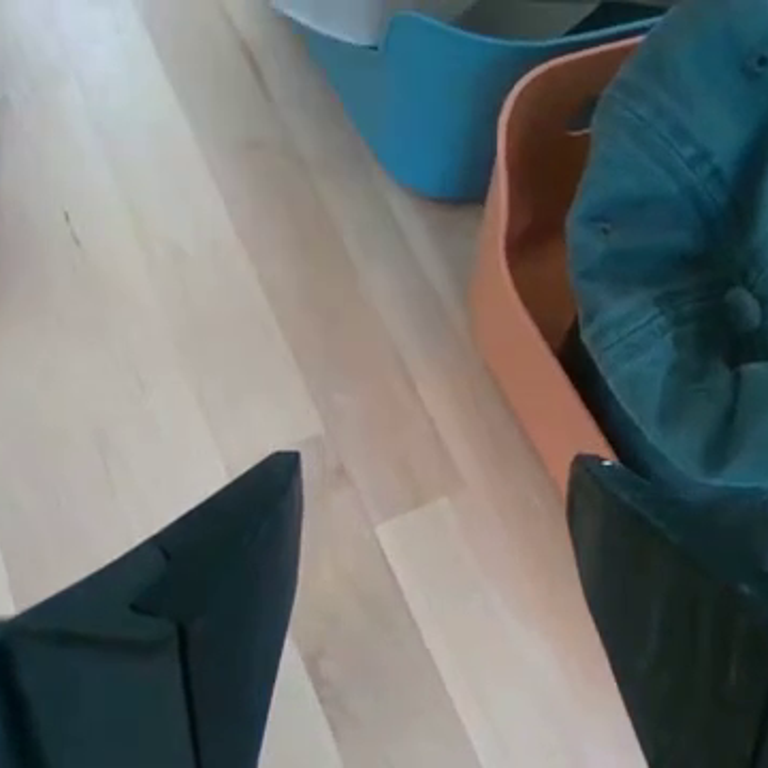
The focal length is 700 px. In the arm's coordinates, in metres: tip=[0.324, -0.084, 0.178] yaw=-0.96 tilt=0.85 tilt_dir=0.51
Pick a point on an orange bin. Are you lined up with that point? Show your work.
Orange bin: pixel (517, 321)
Spot straight below the gripper: (347, 649)
Offset right in the picture ≈ 0.059 m
Offset up in the picture ≈ 0.115 m
Picture right, in the arm's axes = (cos(yaw), sin(yaw)) = (cos(-0.96), sin(-0.96)) = (0.574, -0.819)
Picture up, in the arm's axes = (-sin(yaw), cos(yaw)) = (0.819, 0.574)
Move = offset right × picture right + offset up × picture up = 0.059 × (0.574, -0.819) + 0.115 × (0.819, 0.574) = (0.128, 0.018) m
Goal = tip + move = (0.324, -0.084) + (0.128, 0.018) = (0.452, -0.066) m
Distance to move = √(0.128² + 0.018²) = 0.129 m
Lined up (within 0.02 m)? 0.129 ≥ 0.02, so no
